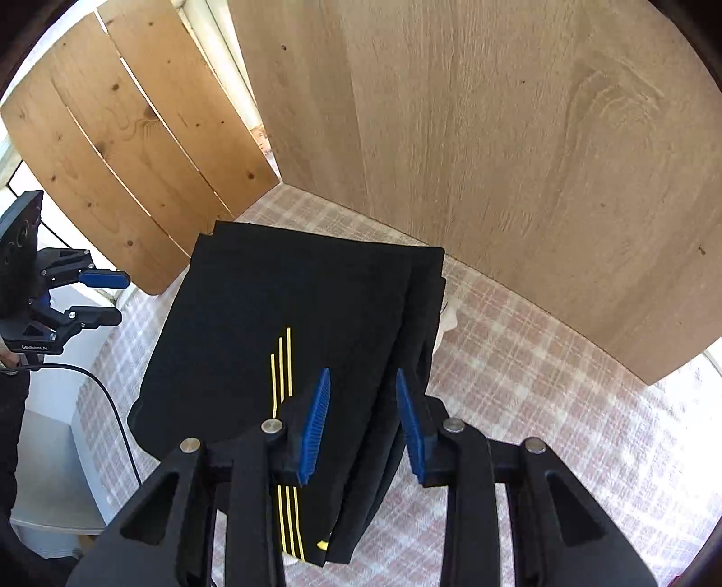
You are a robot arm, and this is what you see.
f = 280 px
Query: Estimate the camera's range to the surface at (215, 463). Give it in m.
Result: 0.063 metres.
Query: Tell me the distance from the viewpoint to the surface at (562, 332). Give it in m.
Result: 0.201 metres.
Query: With the surface at (378, 487) as zero, what's the depth of the surface at (374, 253)? Give it in m.
Result: 0.039 metres.
Query: I need to know if the surface at (327, 353) is closer than 0.3 metres to the camera. Answer yes or no.
Result: Yes.
Query: Compute the depth of the surface at (430, 67) in camera coordinates. Give it in m.
Result: 0.127 metres.
Query: What's the distance from my viewpoint to the surface at (334, 319)? Give it in m.
Result: 0.181 metres.
